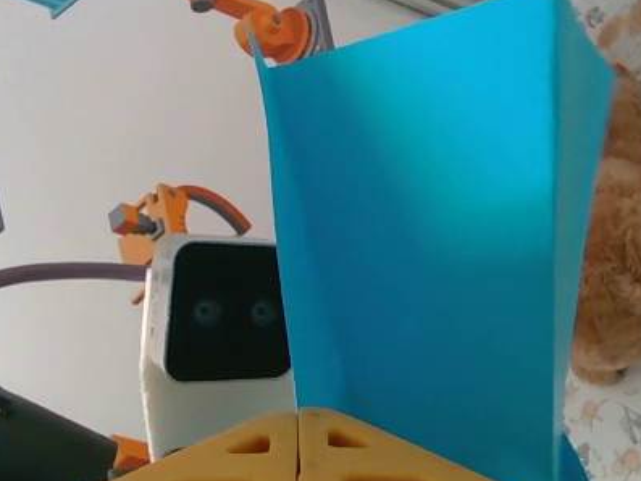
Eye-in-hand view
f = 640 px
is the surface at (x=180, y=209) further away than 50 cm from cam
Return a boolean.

True

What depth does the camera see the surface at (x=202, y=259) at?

Roughly 18.6 cm.

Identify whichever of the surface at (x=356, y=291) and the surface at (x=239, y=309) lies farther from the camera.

The surface at (x=239, y=309) is deeper.

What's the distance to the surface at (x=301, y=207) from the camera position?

11.1 cm or so.

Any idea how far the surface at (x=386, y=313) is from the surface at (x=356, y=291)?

I get 0.7 cm.

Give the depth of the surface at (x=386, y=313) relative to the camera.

11.2 cm or so.

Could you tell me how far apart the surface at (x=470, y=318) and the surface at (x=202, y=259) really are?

I get 10.0 cm.

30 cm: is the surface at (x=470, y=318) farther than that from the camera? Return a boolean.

False

